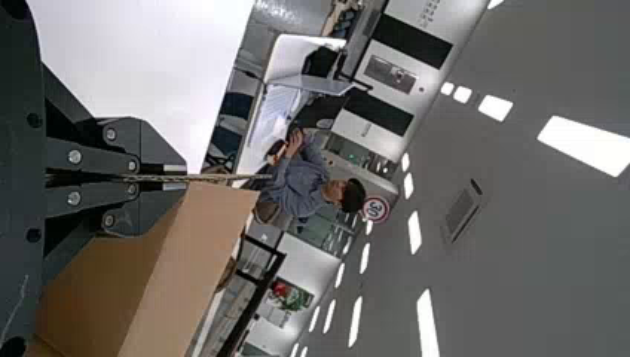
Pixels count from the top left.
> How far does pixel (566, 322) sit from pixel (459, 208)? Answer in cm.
The distance is about 235.7 centimetres.
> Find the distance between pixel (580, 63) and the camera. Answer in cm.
It's about 322.1 centimetres away.
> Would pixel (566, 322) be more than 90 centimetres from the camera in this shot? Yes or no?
Yes
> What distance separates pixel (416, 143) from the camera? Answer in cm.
950.8 centimetres, roughly.
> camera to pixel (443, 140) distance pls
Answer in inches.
It's roughly 267.8 inches from the lens.
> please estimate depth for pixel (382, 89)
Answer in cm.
Somewhere near 1041.8 centimetres.
